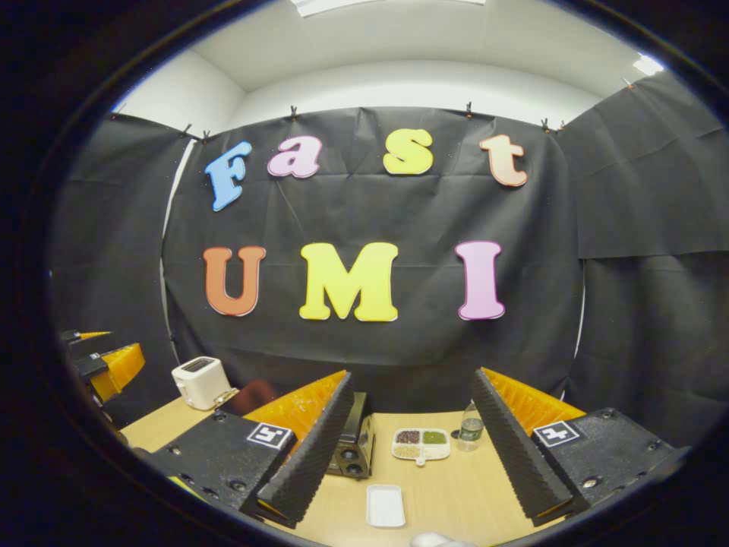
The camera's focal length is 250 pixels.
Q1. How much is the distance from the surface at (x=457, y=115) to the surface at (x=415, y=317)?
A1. Around 0.974 m, point to point.

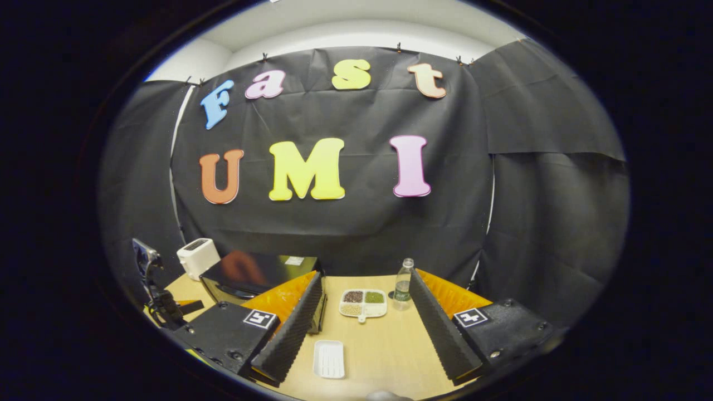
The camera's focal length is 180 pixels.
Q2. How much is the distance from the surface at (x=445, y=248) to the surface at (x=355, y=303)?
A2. Around 0.501 m, point to point.

